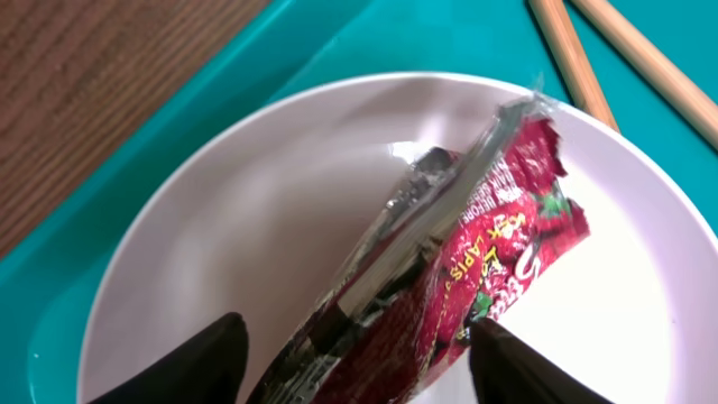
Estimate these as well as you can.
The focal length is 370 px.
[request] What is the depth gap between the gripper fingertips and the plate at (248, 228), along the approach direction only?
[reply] 3 centimeters
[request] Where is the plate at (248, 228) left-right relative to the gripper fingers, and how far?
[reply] left by 3 centimeters
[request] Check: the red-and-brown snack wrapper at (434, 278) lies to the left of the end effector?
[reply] no
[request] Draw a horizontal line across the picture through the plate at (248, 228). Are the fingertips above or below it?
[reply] below
